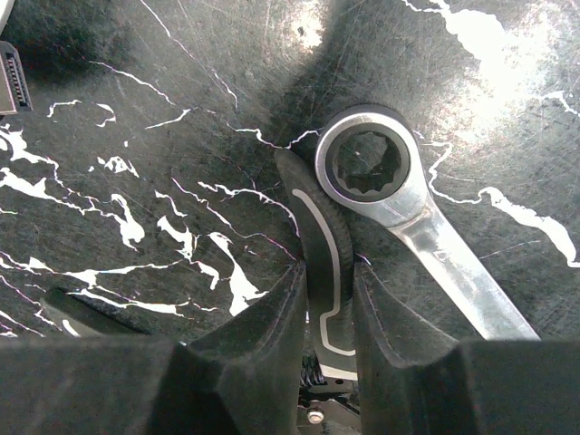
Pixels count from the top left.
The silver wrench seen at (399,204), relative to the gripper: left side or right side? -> Right, judging by the image.
